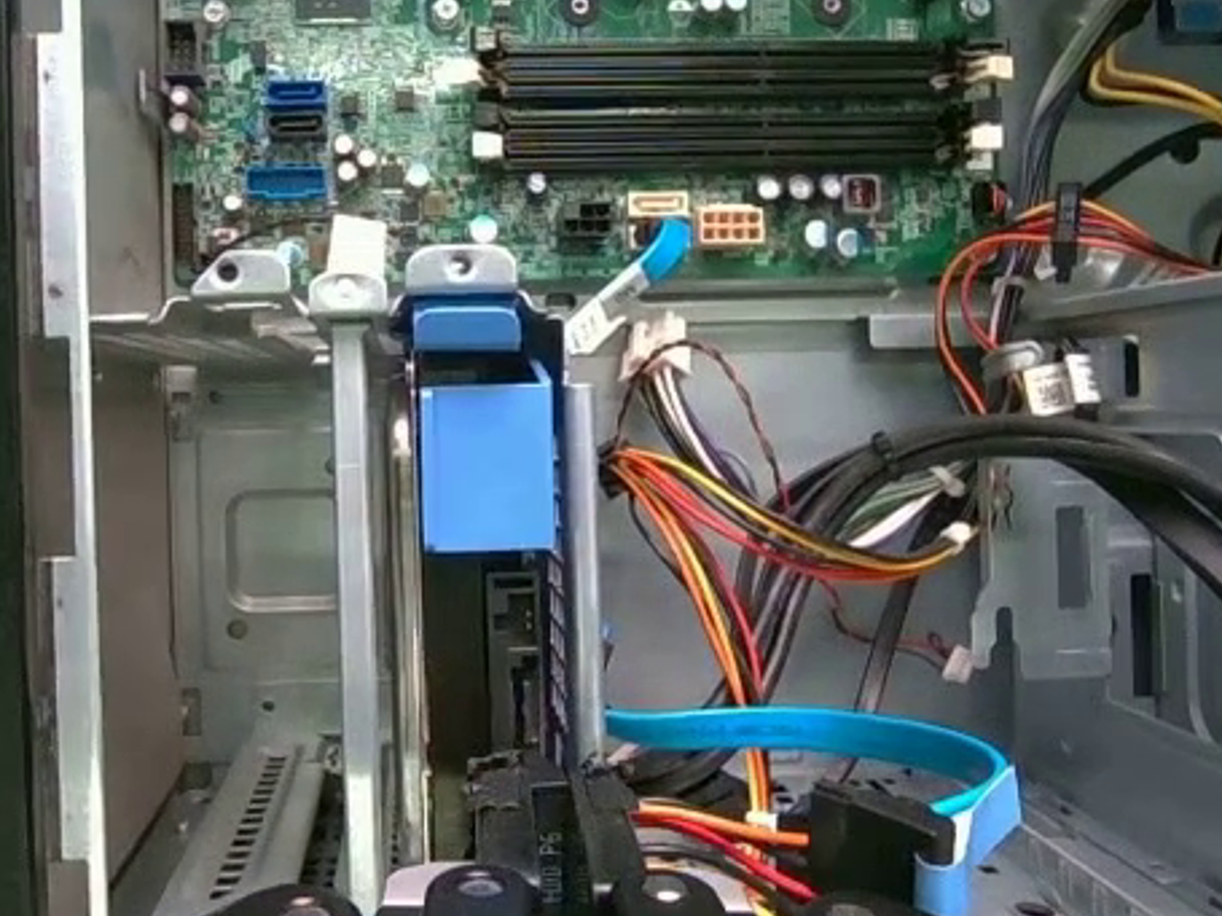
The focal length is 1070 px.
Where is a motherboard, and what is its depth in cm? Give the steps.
Pixel: (530, 1)
Opposite edges: (164, 16), (993, 10)
Span in the image = √((993 - 164)² + (16 - 10)²) = 829 px
Physical span ≈ 24.6 cm
Depth = focal length × physical span / span in the image = 1070 × 24.6 / 829 = 31.8 cm
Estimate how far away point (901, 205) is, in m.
0.317
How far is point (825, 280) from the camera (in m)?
0.319
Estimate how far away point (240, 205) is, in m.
0.300
